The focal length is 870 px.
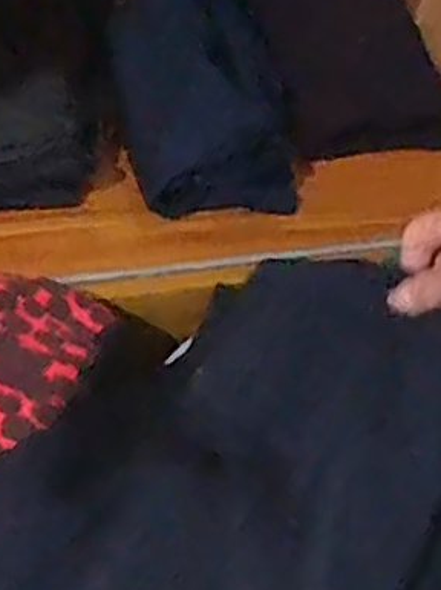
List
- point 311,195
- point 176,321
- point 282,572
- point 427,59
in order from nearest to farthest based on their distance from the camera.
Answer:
point 282,572 < point 176,321 < point 311,195 < point 427,59

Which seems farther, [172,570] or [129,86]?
[129,86]

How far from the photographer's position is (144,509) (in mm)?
423

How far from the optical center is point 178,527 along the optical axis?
1.363 ft

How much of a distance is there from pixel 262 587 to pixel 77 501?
0.315 feet

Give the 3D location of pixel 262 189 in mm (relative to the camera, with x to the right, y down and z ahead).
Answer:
(32, -80, 660)

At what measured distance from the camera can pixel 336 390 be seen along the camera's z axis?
0.480 m

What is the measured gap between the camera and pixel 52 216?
2.045ft

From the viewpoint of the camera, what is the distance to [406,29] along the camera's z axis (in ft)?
2.538

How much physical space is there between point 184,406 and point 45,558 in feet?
0.405

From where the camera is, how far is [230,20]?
71.5cm

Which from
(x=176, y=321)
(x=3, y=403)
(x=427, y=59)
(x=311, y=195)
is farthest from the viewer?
(x=427, y=59)

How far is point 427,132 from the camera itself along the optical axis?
28.19 inches

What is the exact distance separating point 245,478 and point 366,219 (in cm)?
27.2

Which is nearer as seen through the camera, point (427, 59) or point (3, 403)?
point (3, 403)

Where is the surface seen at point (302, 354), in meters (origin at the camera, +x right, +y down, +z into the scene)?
(0.047, 0.034, 0.508)

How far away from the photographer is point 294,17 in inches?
30.04

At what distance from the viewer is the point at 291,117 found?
2.318 feet

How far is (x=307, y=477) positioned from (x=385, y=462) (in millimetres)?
39

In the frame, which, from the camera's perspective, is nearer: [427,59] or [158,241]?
[158,241]

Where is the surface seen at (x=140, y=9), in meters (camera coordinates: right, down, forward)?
(-0.061, -0.216, 0.656)

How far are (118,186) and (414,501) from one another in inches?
12.98

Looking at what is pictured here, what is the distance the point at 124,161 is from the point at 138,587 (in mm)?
339
